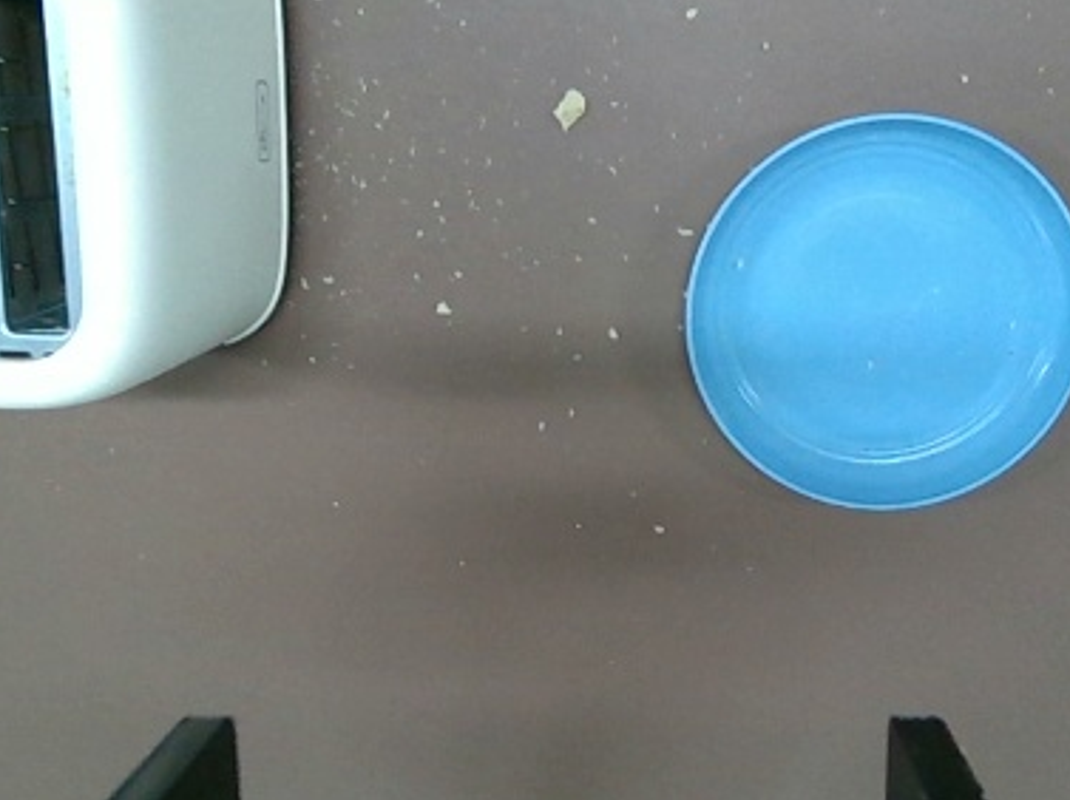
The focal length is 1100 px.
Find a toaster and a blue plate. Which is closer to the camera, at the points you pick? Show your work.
Toaster: at (38, 43), depth ≈ 42.3 cm
Blue plate: at (889, 319), depth ≈ 56.2 cm
Compare the depths: 42.3 < 56.2
Closer: toaster
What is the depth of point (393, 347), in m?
0.580
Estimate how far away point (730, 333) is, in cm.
56.3
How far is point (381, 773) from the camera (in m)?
0.632
